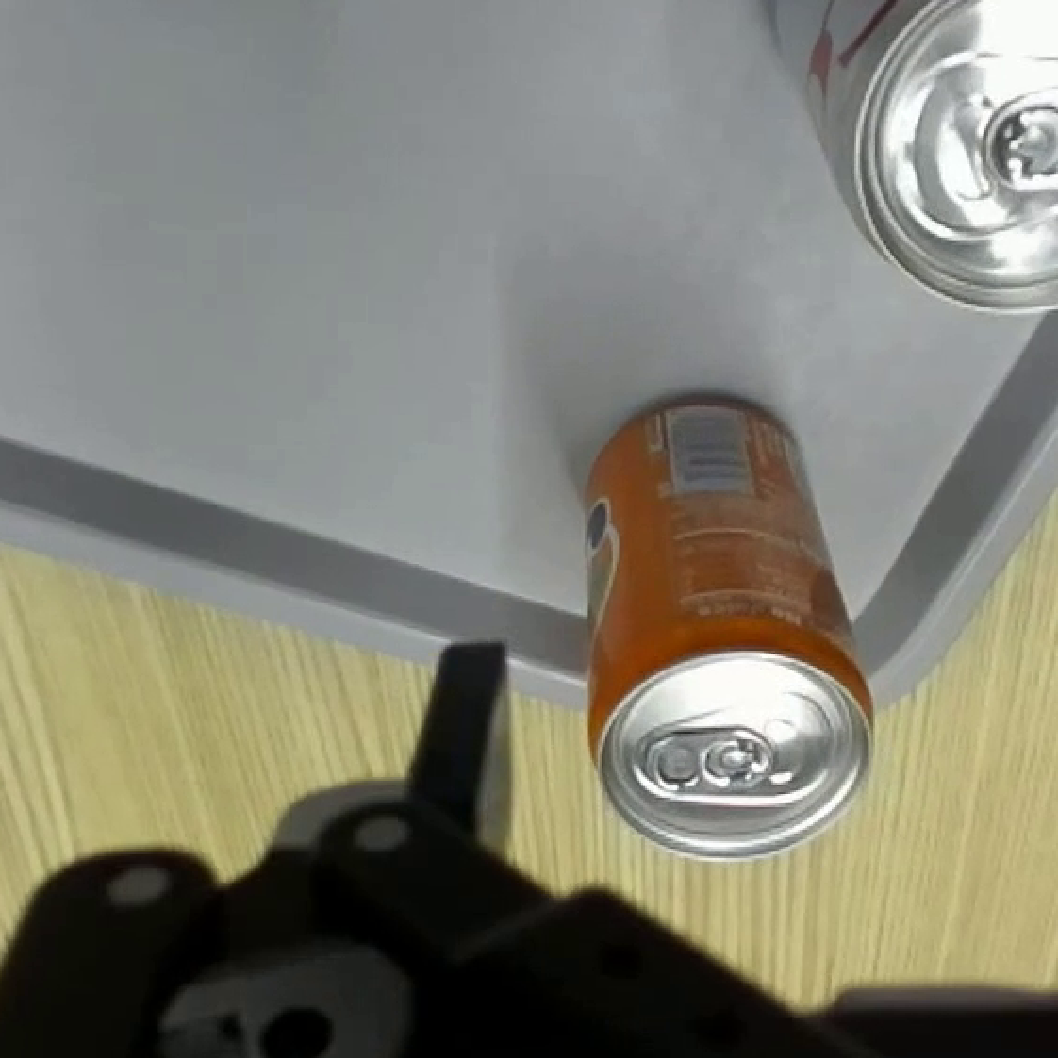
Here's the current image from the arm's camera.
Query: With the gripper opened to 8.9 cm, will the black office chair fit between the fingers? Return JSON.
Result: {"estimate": null}
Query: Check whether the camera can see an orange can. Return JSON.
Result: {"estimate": true}
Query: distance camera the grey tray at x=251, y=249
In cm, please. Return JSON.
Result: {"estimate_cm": 31.9}
